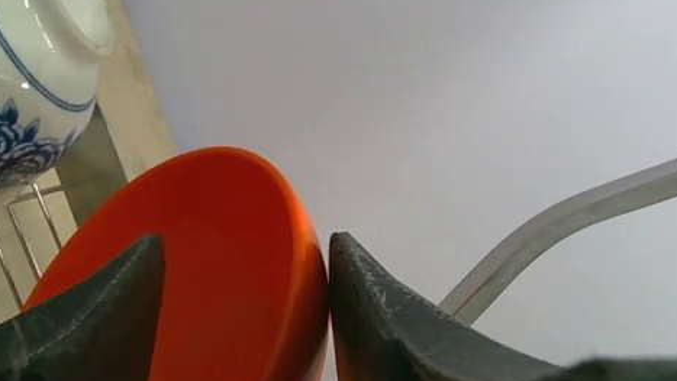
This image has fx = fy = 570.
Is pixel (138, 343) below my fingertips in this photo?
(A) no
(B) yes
B
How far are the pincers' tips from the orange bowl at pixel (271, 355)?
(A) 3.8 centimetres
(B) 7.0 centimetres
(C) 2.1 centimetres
A
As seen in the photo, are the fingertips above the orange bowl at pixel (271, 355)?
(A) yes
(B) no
A
